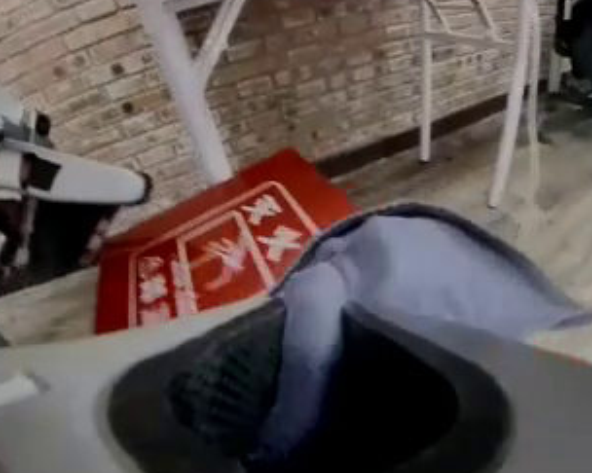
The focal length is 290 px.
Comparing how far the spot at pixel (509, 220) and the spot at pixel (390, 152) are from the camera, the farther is the spot at pixel (390, 152).
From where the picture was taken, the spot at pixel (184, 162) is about 92.5 cm away.
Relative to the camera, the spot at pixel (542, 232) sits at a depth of 78.5 cm.
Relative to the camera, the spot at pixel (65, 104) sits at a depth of 69.1 cm.
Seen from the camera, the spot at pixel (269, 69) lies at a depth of 80.0 cm.
